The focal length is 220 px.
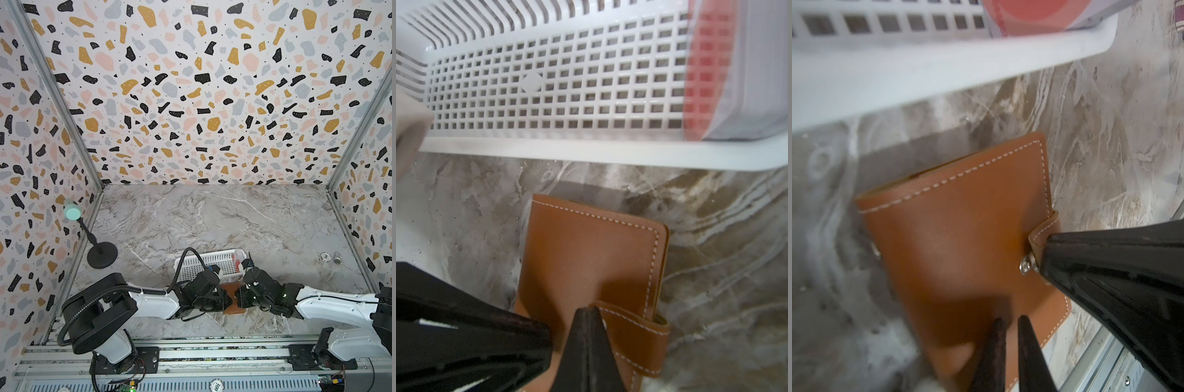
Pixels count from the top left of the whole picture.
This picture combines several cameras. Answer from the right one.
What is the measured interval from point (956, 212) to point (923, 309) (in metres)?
0.032

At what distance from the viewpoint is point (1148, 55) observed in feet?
0.748

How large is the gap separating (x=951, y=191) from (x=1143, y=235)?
6.8 centimetres

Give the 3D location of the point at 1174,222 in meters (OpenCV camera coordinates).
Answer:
(0.067, 0.009, 0.071)

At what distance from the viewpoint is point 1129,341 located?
0.081m

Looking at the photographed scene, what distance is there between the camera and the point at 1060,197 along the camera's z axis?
142 mm

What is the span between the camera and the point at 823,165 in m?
0.071

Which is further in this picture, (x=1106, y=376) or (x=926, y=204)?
(x=1106, y=376)

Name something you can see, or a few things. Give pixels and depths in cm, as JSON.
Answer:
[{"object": "white basket", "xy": [905, 68], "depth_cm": 4.2}, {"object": "card holder", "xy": [959, 244], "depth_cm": 8.0}]

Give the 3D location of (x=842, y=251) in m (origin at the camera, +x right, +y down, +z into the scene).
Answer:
(-0.045, 0.016, 0.074)

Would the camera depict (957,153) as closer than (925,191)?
No

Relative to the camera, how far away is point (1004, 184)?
0.088 m

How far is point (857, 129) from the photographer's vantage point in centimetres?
7.5

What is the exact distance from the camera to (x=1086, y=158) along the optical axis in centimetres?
16.0

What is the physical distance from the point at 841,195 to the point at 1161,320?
12.9 centimetres

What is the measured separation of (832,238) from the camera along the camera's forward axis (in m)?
0.072

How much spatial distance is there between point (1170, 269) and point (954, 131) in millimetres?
90

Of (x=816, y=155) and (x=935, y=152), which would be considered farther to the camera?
(x=935, y=152)
